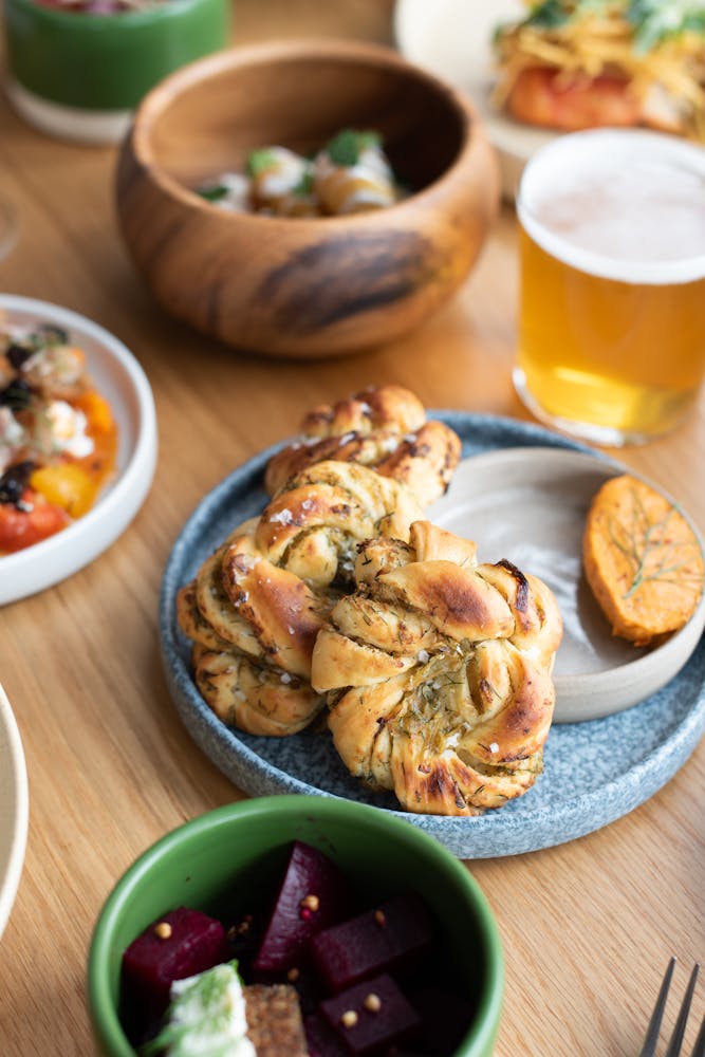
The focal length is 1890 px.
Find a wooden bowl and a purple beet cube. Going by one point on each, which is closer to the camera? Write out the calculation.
Wooden bowl: pixel (304, 254), depth ≈ 74.0 cm
Purple beet cube: pixel (301, 909), depth ≈ 54.8 cm
Comparison: 54.8 < 74.0
Answer: purple beet cube
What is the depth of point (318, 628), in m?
0.61
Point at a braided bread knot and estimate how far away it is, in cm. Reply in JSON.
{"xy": [439, 673], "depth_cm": 59.1}
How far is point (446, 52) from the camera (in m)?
0.98
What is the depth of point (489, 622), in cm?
57.6
